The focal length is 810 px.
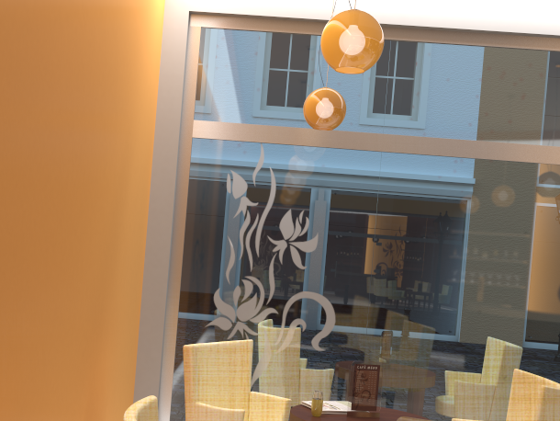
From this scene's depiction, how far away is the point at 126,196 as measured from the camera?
5.48 metres

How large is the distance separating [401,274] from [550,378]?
1.44 m

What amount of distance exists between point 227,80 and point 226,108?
0.74 ft

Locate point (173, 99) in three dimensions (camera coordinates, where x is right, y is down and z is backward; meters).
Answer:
(-0.87, -0.89, -6.60)

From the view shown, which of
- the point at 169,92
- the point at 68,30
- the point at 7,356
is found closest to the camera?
the point at 7,356

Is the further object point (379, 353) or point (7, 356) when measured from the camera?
point (379, 353)

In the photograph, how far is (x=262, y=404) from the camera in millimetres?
5326

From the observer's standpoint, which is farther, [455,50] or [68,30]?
[455,50]

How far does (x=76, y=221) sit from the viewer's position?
4.09 metres

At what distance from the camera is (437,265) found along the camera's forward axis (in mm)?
6651

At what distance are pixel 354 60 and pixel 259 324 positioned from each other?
323cm

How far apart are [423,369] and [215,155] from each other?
7.94ft

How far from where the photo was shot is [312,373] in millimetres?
6586

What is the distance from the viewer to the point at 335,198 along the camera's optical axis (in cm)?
667

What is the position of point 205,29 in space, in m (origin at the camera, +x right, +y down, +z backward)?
(-0.61, -1.47, -6.72)

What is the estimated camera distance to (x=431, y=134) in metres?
6.71

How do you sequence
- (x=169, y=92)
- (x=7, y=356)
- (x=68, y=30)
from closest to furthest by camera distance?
(x=7, y=356), (x=68, y=30), (x=169, y=92)

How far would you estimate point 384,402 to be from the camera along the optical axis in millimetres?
6583

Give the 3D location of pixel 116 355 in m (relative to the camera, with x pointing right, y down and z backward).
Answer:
(-1.13, 1.00, -5.52)

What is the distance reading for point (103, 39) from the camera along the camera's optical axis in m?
4.44

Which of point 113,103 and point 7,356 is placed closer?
point 7,356

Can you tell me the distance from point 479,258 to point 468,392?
1.08 metres

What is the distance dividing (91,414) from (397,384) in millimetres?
2765
